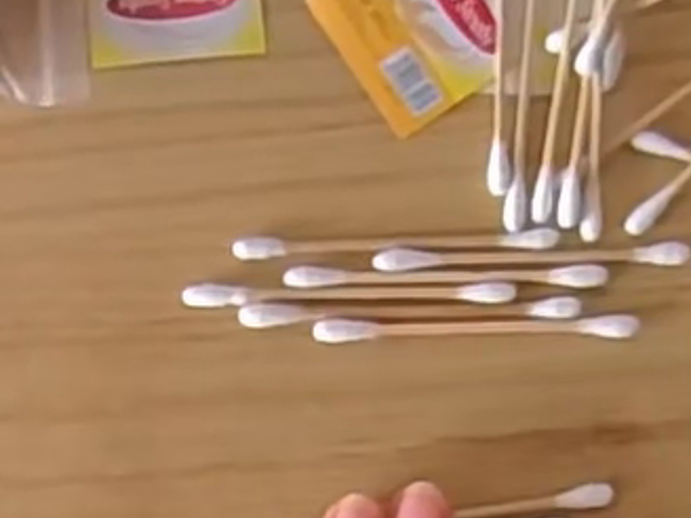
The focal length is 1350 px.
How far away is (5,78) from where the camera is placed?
0.947 ft

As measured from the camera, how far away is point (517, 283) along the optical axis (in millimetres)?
299

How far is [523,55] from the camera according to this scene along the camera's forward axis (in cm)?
30.7

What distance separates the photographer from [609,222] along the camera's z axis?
0.995 feet

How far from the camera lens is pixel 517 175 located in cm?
30.3

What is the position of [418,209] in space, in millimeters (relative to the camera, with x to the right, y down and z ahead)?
(16, -11, 301)

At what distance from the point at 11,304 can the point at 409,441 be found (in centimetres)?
9.1

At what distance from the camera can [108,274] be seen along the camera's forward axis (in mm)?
293

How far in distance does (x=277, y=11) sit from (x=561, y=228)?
80 millimetres

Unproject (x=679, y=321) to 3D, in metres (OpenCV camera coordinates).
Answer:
(0.074, 0.014, 0.302)

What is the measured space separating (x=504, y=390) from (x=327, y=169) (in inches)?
2.46

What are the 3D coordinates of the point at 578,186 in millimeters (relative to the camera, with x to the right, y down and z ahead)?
(51, -16, 301)

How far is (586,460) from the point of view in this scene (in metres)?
0.297

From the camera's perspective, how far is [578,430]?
0.974 feet

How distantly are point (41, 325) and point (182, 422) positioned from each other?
1.45 inches

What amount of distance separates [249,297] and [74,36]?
68 millimetres

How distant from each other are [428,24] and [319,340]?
0.076 metres

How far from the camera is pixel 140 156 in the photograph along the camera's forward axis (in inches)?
11.75
